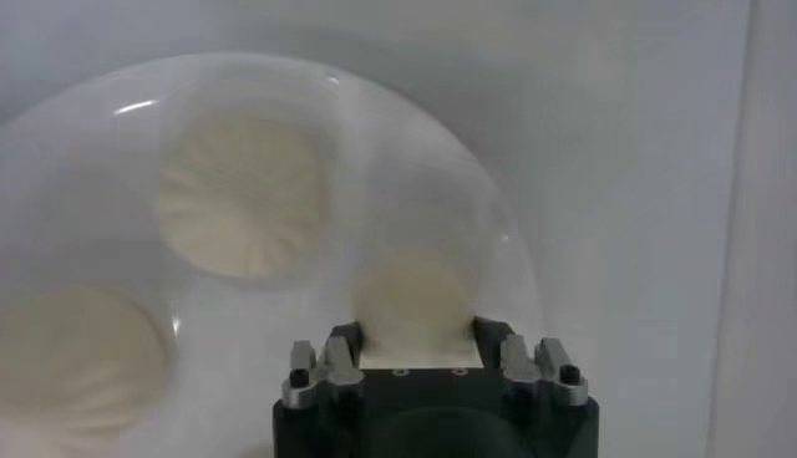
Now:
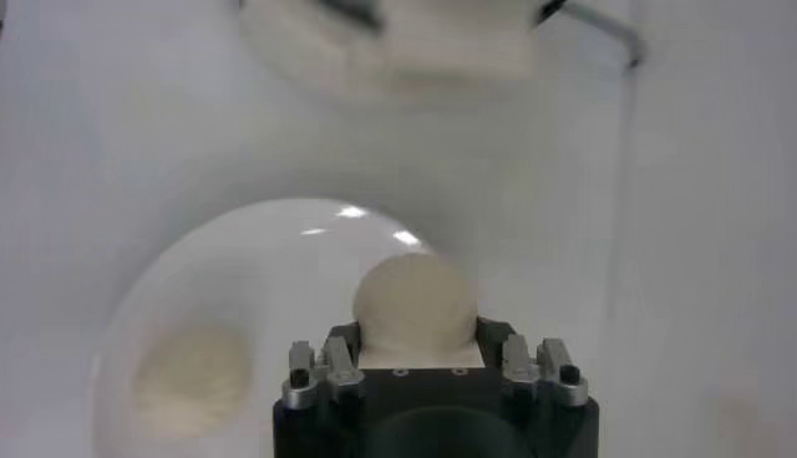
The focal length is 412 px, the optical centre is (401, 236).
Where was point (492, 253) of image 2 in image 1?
[557, 161]
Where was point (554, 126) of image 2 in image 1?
out of view
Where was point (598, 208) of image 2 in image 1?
[714, 94]
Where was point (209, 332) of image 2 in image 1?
[94, 291]
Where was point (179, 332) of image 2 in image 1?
[37, 291]
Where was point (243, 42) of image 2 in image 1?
out of view
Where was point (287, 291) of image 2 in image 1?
[225, 221]
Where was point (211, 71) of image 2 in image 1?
out of view
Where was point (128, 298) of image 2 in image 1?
out of view
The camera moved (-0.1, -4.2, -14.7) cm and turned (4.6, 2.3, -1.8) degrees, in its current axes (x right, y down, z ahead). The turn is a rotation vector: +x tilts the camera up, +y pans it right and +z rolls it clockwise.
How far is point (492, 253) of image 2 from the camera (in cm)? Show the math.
Same point in image 1: (557, 161)
Lens distortion: small
With the camera's turn undone = (557, 161) rotated by (-4.6, -2.3, 1.8) degrees = (539, 200)
Disparity in y = 200 - 253 = -53 px
Pixels from centre = 200 - 236 = -36 px
Depth = (focal length * move down - pixels from centre * move ahead) / disparity = (412 * (-4.2) - (-36) * (-14.7)) / (-53) = (-1730.4 - 529.2) / (-53) = -2259.6 / (-53) = 42.6 cm
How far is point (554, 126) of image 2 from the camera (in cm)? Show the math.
Same point in image 1: out of view, so can't triangulate
Depth ≈ 45.1 cm
